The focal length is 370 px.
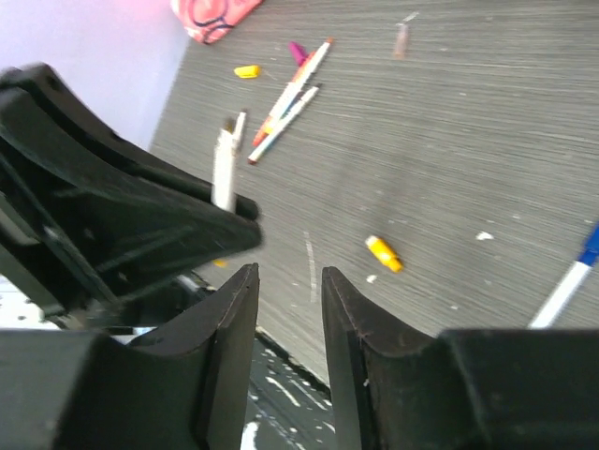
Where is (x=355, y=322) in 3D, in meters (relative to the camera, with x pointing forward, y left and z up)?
(0.086, -0.014, -0.022)

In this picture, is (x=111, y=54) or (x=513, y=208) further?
(x=111, y=54)

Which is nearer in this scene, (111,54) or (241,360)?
(241,360)

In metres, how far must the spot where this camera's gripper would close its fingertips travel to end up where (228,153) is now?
0.060

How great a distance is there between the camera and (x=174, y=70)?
69.7 cm

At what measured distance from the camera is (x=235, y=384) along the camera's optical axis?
0.090m

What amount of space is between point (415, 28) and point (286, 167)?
7.87 inches

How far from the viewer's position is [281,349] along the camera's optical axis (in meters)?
0.407

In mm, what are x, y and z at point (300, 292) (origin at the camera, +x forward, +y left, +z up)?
(403, -7, -68)

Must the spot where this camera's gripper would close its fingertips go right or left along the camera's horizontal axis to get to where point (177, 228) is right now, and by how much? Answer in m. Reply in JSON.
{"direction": "left", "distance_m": 0.054}

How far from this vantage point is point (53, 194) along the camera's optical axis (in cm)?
14.3

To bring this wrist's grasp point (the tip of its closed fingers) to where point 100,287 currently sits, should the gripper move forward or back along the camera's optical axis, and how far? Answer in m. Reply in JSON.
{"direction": "forward", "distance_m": 0.020}

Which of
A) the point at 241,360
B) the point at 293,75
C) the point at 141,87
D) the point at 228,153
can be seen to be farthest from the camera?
the point at 141,87

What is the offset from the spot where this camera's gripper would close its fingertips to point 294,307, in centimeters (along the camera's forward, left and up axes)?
(25.6, -0.2, -6.7)

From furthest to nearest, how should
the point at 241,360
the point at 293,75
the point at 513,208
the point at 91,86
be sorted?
1. the point at 91,86
2. the point at 293,75
3. the point at 513,208
4. the point at 241,360

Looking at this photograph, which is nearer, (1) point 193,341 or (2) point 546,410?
(2) point 546,410

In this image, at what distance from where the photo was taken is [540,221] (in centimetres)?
27.4

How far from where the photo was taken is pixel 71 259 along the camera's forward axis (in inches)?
6.17

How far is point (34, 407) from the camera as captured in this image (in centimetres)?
3.0

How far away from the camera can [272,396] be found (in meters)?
0.400

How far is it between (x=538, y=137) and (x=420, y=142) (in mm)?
95

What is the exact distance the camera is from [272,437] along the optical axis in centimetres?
38.9

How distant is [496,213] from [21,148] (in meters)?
0.308

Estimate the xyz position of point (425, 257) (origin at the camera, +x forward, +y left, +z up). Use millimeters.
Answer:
(324, -116, -25)

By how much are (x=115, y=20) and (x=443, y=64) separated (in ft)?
1.824

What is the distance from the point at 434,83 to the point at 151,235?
0.301 metres

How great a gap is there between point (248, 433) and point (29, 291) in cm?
33.2
